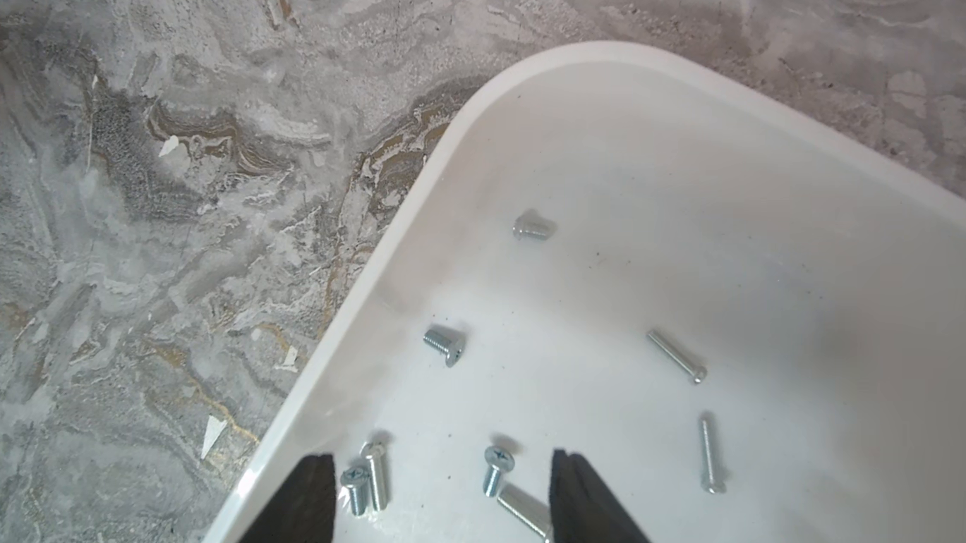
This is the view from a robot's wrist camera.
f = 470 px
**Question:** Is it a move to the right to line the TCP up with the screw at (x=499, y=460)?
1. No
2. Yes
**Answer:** 2

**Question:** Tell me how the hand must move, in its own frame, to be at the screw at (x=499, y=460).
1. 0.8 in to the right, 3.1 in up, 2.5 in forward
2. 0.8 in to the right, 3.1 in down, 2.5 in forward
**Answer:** 2

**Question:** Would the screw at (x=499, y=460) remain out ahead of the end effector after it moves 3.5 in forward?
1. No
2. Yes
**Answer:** 1

